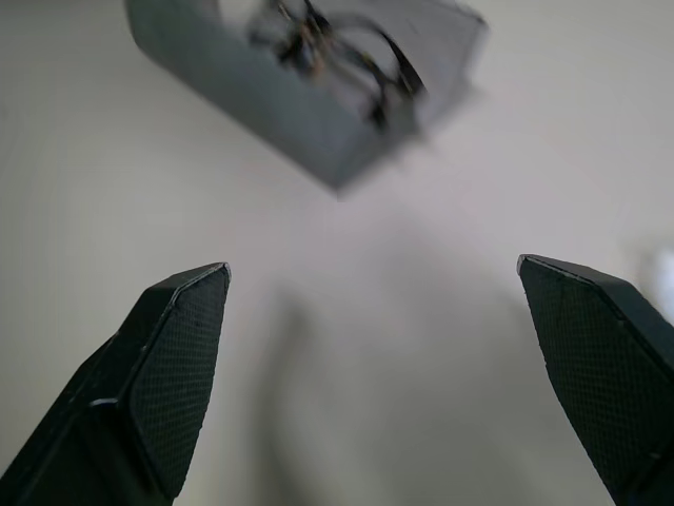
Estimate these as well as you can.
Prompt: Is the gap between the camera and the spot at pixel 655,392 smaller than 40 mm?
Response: Nope

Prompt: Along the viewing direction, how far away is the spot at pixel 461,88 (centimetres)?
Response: 24.2

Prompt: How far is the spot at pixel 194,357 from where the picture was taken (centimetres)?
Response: 7.7

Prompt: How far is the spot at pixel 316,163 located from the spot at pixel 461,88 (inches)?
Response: 4.6

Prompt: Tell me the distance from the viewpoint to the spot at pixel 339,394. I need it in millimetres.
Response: 129

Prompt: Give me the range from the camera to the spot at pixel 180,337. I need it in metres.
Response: 0.072

